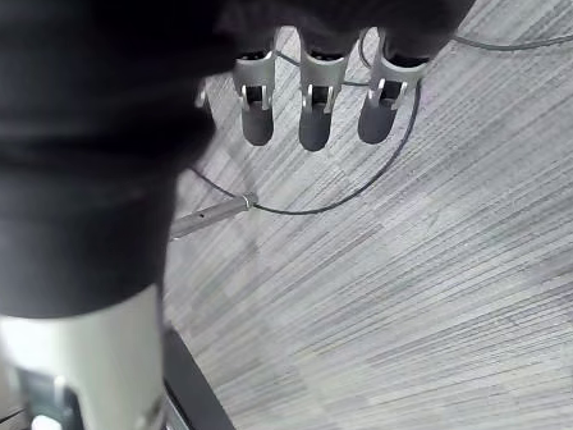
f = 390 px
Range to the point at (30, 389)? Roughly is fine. The depth is 63 mm.
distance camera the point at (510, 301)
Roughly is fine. 621 mm, roughly.
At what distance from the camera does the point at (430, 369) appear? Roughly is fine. Close to 749 mm.
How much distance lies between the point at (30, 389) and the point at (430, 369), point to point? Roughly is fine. Roughly 799 mm in a straight line.
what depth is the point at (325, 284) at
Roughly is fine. Close to 841 mm.
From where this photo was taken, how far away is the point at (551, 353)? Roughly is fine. I'd estimate 609 mm.
